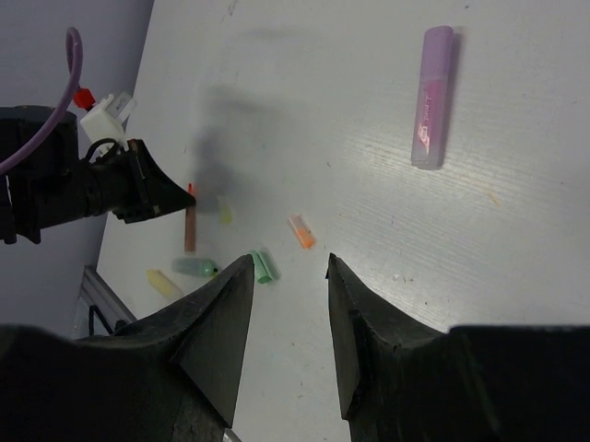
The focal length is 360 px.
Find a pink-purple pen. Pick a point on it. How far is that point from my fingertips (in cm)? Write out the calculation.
Where the fingertips would meet: pixel (289, 264), depth ≈ 14.9 cm
Pink-purple pen: pixel (427, 146), depth ≈ 30.6 cm
Ahead = object depth - fingertip depth = 30.6 - 14.9 = 15.7 cm
Right of the fingertips ≈ 11.1 cm
Down from the fingertips ≈ -8.0 cm
Distance = sqrt(ahead^2 + right^2 + down^2) = sqrt(15.7^2 + 11.1^2 + (-8.0)^2) = 20.8 cm
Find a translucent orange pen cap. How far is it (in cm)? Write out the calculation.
Position in the image: (300, 229)
Edge pixels: (292, 215), (311, 247)
Size in the image = sqrt((311 - 292)^2 + (247 - 215)^2) = 37 px
Physical size ≈ 4.3 cm
Distance from the camera = focal length * physical size / size in the image = 360 * 4.3 / 37 = 41.8 cm
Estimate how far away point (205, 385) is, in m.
0.080
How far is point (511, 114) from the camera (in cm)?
27.7
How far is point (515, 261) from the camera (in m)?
0.270
